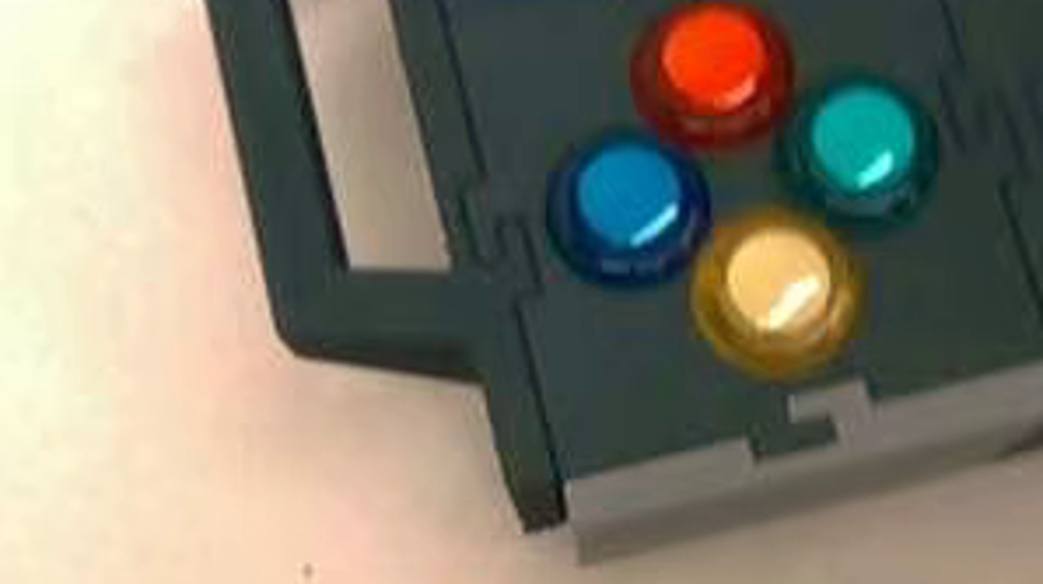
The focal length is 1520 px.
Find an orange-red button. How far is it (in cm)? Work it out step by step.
Location: (712, 54)
Endpoints: (635, 73), (789, 73)
Size in the image = 789 − 635 = 154 px
True size ≈ 3.1 cm
Depth = focal length × true size ÷ size in the image = 1520 × 3.1 ÷ 154 = 30.6 cm
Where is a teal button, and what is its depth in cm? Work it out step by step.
Location: (866, 134)
Endpoints: (792, 150), (932, 150)
Size in the image = 932 − 792 = 140 px
True size ≈ 2.7 cm
Depth = focal length × true size ÷ size in the image = 1520 × 2.7 ÷ 140 = 29.3 cm
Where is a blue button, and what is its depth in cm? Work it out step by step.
Location: (631, 194)
Endpoints: (551, 211), (708, 211)
Size in the image = 708 − 551 = 157 px
True size ≈ 3.1 cm
Depth = focal length × true size ÷ size in the image = 1520 × 3.1 ÷ 157 = 30.0 cm
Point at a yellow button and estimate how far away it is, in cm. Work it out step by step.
Location: (775, 288)
Endpoints: (694, 293), (859, 293)
Size in the image = 859 − 694 = 165 px
True size ≈ 3.2 cm
Depth = focal length × true size ÷ size in the image = 1520 × 3.2 ÷ 165 = 29.5 cm
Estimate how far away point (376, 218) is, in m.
0.40
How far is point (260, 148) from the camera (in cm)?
31.0
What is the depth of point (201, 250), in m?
0.40
